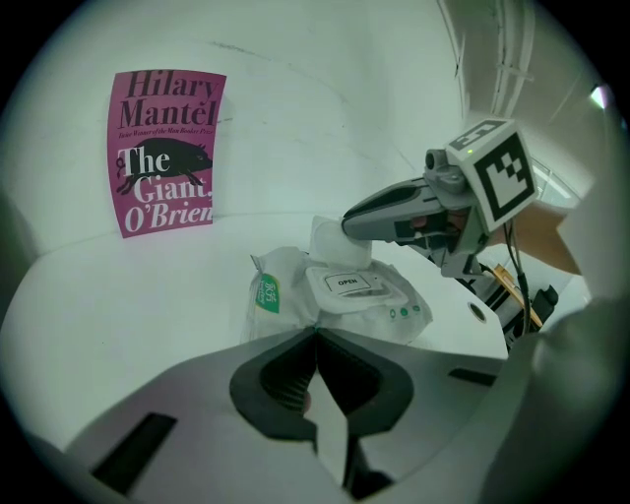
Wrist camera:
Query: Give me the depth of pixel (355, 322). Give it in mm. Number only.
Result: 121
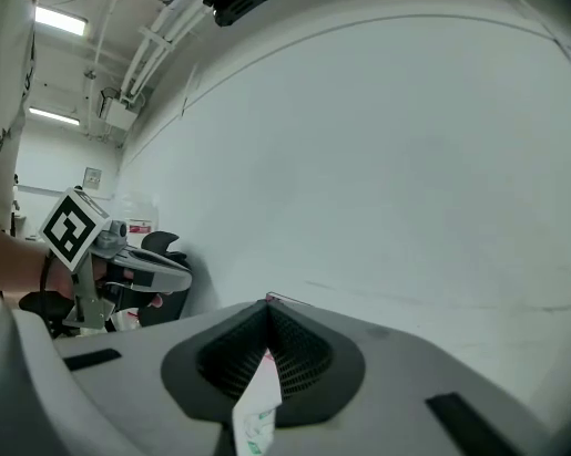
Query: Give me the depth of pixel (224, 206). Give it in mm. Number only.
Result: 710
